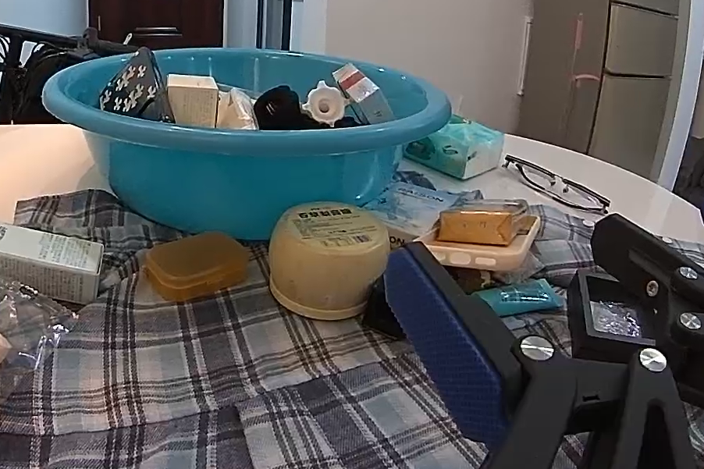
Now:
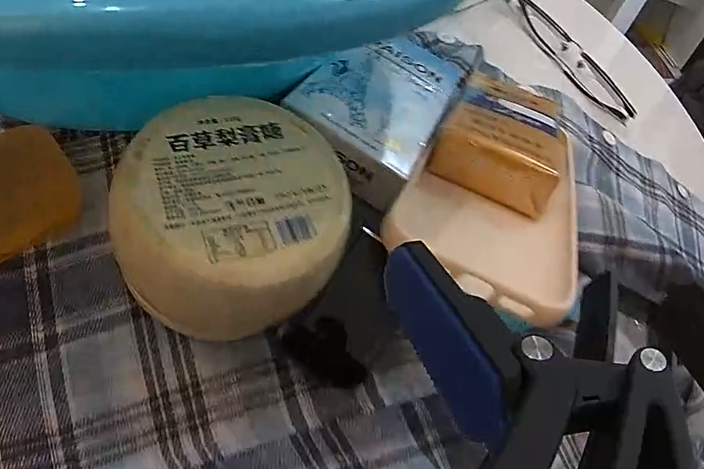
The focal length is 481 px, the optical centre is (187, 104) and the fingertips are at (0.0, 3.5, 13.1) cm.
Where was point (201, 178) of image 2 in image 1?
[315, 225]
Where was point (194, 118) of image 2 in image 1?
[309, 207]
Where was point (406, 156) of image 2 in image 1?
[421, 229]
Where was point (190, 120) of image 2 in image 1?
[307, 208]
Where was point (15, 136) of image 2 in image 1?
[207, 234]
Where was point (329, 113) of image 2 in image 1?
[377, 215]
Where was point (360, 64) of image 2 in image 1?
[393, 199]
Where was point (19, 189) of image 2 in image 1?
[214, 254]
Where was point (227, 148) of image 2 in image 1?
[326, 217]
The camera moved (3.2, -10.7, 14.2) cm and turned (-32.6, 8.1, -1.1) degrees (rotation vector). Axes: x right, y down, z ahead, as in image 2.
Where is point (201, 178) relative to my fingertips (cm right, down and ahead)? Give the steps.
In image 1: (315, 225)
Lens distortion: small
Corrected for the turn = (315, 225) rotated by (32.6, -8.1, 1.1) degrees = (245, -55)
Shift in y = -55 - 178 = -233 px
Pixels from centre = -55 - 104 = -159 px
Depth = (focal length * move down - pixels from centre * move ahead) / shift = (481 * (-10.7) - (-159) * 14.2) / (-233) = (-5146.7 - (-2257.8)) / (-233) = -2888.9 / (-233) = 12.4 cm
Right of the camera = (x - centre x) * depth / focal length = (201 - 187) * 12.4 / 481 = 0.4 cm
Down from the camera = (y - centre y) * depth / focal length = (178 - 104) * 12.4 / 481 = 1.9 cm
From the fingertips = (right, down, depth) - fingertips = (0.4, 1.9, 12.4) - (0.0, 3.5, 13.1) = (0.4, -1.6, -0.7) cm
Between the fingers? maybe
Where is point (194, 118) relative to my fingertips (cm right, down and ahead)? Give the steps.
In image 1: (309, 207)
Lens distortion: small
Corrected for the turn = (309, 207) rotated by (32.6, -8.1, 1.1) degrees = (241, -74)
Shift in y = -74 - 118 = -192 px
Pixels from centre = -74 - 104 = -178 px
Depth = (focal length * move down - pixels from centre * move ahead) / shift = (481 * (-10.7) - (-178) * 14.2) / (-192) = (-5146.7 - (-2527.6)) / (-192) = -2619.1 / (-192) = 13.6 cm
Right of the camera = (x - centre x) * depth / focal length = (194 - 187) * 13.6 / 481 = 0.2 cm
Down from the camera = (y - centre y) * depth / focal length = (118 - 104) * 13.6 / 481 = 0.4 cm
From the fingertips = (right, down, depth) - fingertips = (0.2, 0.4, 13.6) - (0.0, 3.5, 13.1) = (0.2, -3.1, 0.5) cm
Between the fingers? no
